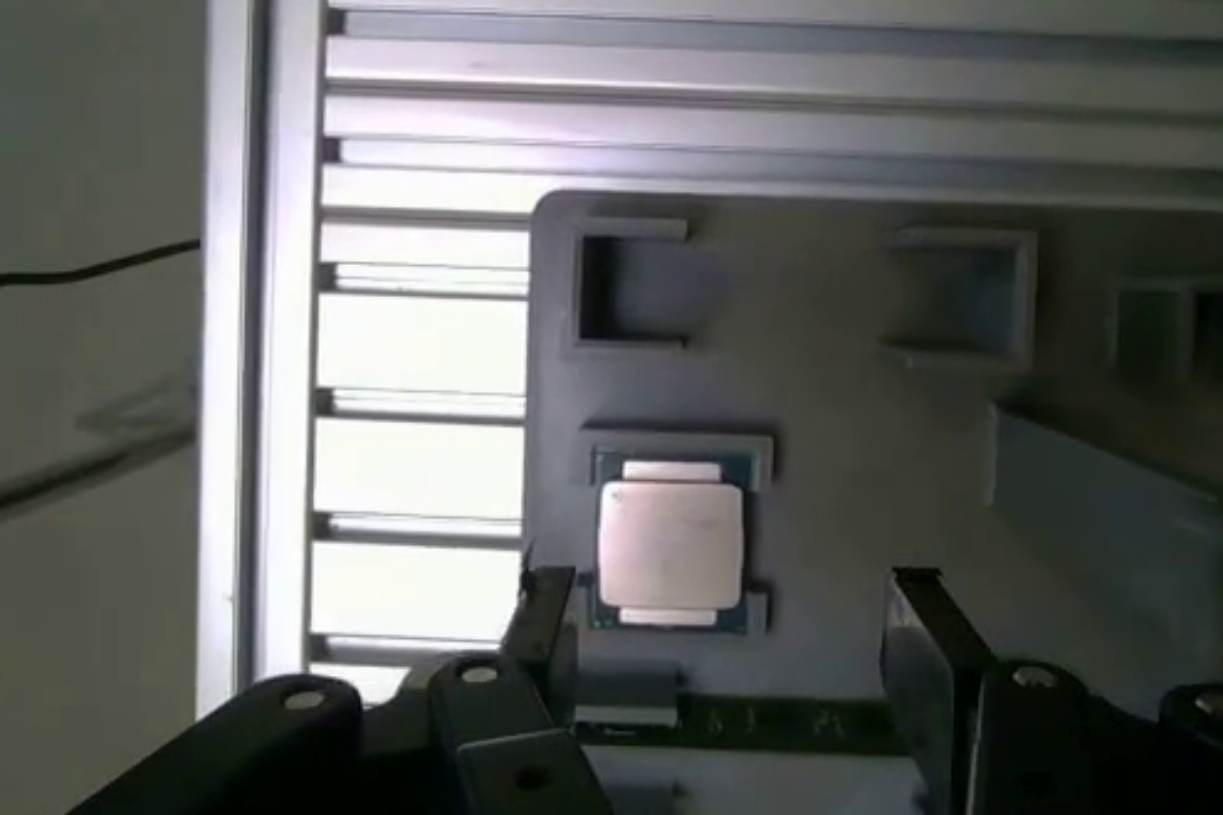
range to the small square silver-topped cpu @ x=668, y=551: 28.6 centimetres
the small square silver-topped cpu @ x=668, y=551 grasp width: 4.2 centimetres
